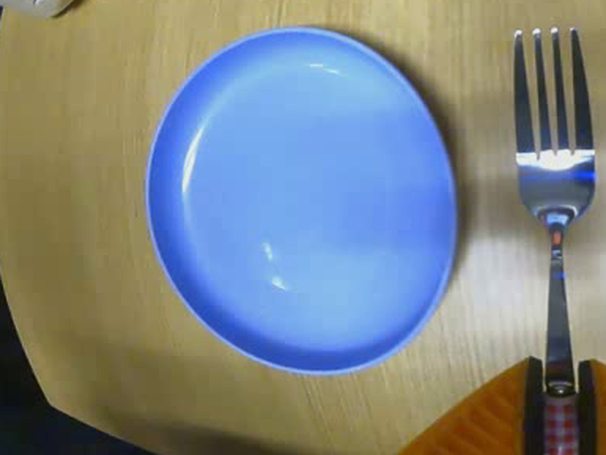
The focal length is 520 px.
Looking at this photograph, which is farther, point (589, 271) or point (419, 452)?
point (589, 271)

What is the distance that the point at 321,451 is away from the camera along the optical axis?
13.50 inches

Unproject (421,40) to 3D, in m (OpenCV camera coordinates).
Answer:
(0.059, -0.117, 0.261)

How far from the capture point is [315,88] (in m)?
0.286

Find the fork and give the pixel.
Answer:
(554, 181)

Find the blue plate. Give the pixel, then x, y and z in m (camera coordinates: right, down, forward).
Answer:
(301, 197), at (-0.001, -0.019, 0.303)

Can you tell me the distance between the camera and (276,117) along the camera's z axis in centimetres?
30.3

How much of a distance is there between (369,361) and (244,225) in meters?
0.119

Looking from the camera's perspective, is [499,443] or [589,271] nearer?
[499,443]

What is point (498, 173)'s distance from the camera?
250 millimetres

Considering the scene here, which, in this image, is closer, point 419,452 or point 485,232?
point 419,452

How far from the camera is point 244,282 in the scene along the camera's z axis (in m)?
0.331

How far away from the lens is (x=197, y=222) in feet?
1.120

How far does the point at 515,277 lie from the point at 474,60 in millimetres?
135

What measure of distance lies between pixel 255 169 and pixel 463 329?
16.1 centimetres

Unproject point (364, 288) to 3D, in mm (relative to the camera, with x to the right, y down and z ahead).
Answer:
(33, 39, 291)

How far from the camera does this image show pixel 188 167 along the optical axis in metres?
0.337

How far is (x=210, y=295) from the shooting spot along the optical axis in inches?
13.25

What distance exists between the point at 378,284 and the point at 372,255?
0.060 feet
